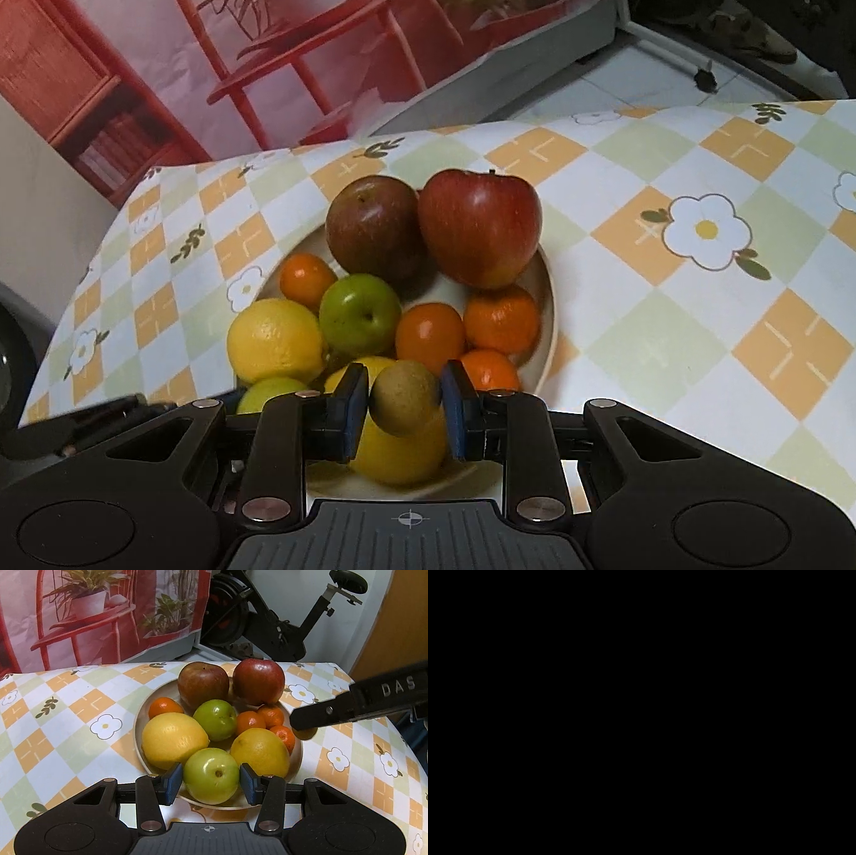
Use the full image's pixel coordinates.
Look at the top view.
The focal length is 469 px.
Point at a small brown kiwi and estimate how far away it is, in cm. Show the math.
Location: (405, 398)
Edge pixels: (376, 424), (429, 371)
Size in pixels = √((429 - 376)² + (424 - 371)²) = 75 px
True size ≈ 2.3 cm
Distance = focal length · true size / size in pixels = 469 · 2.3 / 75 = 14.4 cm
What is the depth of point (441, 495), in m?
0.209
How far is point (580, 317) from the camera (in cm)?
23.5
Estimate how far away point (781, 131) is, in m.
0.240
